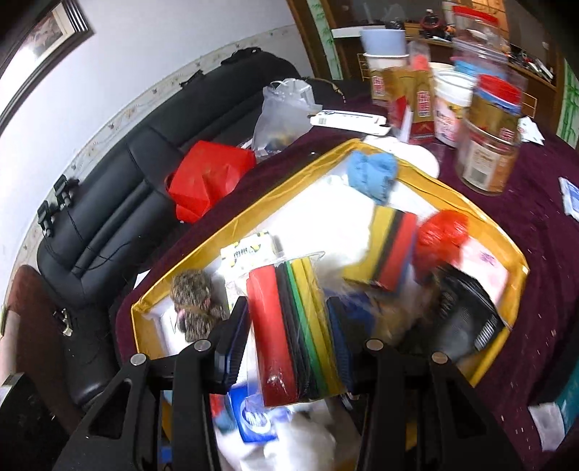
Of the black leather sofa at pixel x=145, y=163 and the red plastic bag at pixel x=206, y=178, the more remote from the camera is the black leather sofa.
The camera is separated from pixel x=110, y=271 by 0.788 metres.
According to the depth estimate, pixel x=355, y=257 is 0.171 metres from the camera.
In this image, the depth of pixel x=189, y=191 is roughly 0.695 metres.
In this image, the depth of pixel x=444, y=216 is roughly 0.151 metres.
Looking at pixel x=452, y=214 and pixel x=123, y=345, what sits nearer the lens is pixel x=452, y=214.
